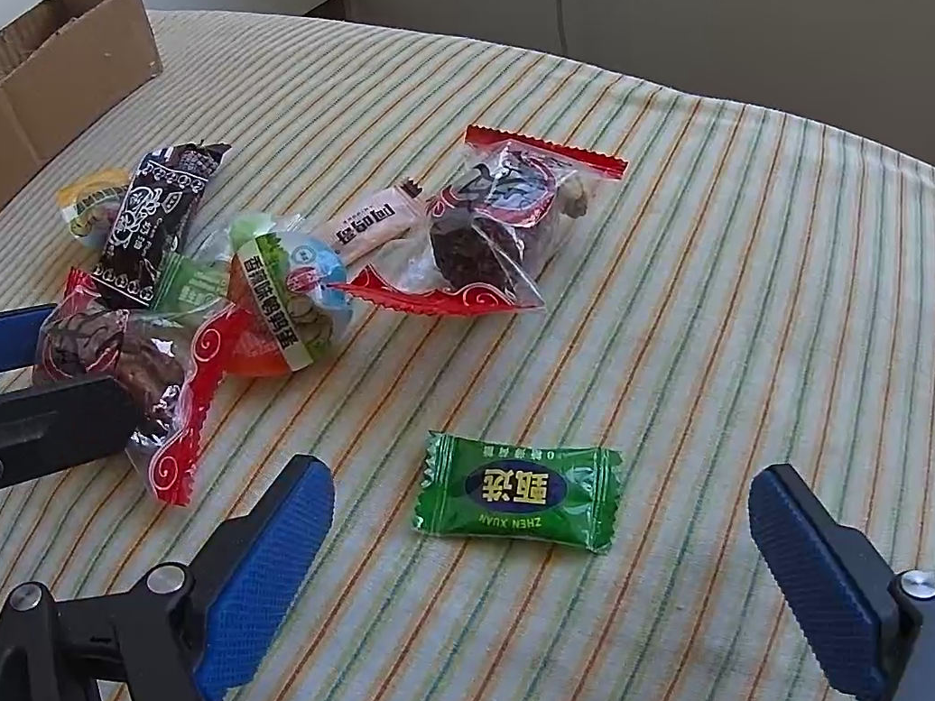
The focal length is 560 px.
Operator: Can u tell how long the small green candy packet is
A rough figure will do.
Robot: 2 in
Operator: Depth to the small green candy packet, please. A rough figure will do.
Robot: 5 in
